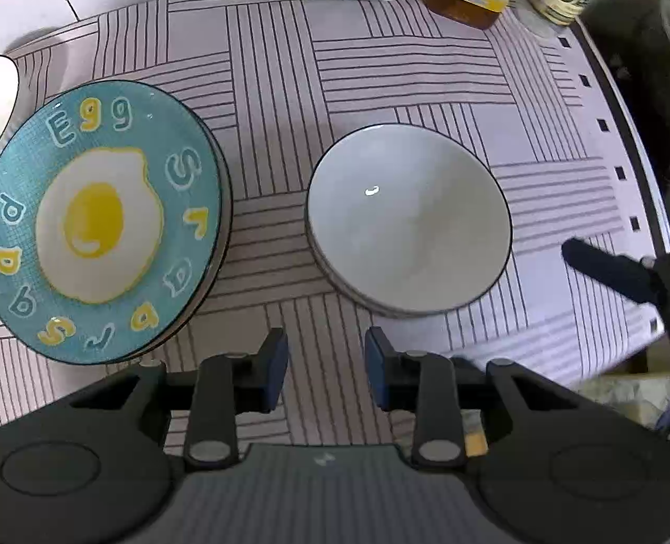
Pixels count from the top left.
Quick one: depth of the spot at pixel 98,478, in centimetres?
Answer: Approximately 5 centimetres.
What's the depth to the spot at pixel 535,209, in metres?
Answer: 0.31 metres.
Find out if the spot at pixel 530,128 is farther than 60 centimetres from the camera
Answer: no
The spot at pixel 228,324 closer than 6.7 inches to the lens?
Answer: no
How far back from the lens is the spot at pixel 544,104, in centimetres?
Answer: The spot at pixel 544,104 sits about 33 centimetres away.
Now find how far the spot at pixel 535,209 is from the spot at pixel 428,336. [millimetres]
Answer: Straight line: 148 millimetres.
